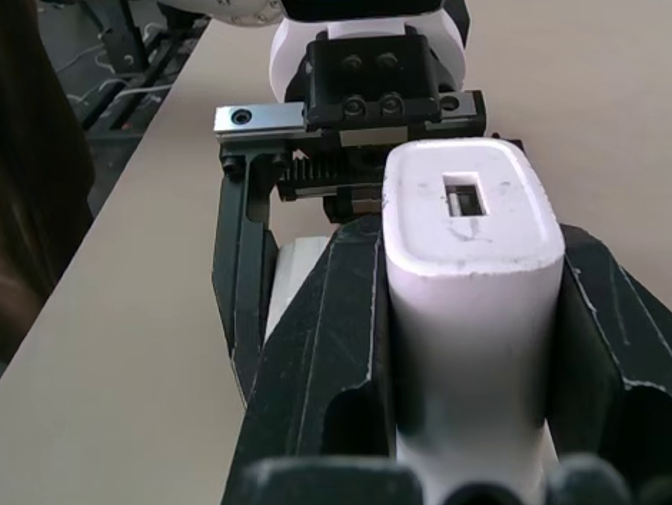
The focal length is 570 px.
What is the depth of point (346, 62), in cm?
15.6
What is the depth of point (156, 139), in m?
0.32
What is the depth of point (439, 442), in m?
0.08
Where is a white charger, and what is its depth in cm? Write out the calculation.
Location: (472, 239)
Edges: (397, 328), (553, 321)
Span in pixels = √((553 - 397)² + (328 - 321)²) = 156 px
Real span ≈ 2.0 cm
Depth = focal length × real span / span in pixels = 570 × 2.0 / 156 = 7.3 cm
